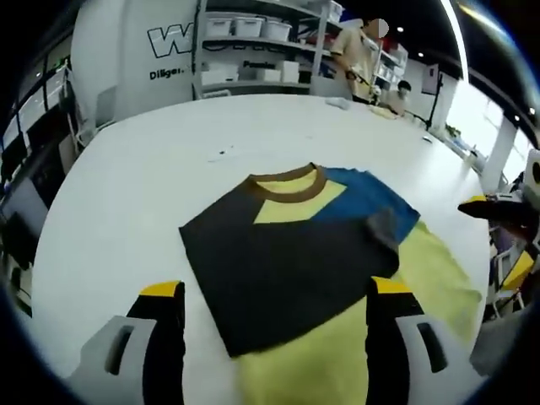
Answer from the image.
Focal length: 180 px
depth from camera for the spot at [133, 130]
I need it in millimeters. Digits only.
478

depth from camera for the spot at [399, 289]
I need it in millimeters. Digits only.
82

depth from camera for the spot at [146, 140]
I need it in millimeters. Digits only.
407

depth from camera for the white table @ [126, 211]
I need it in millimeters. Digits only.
215

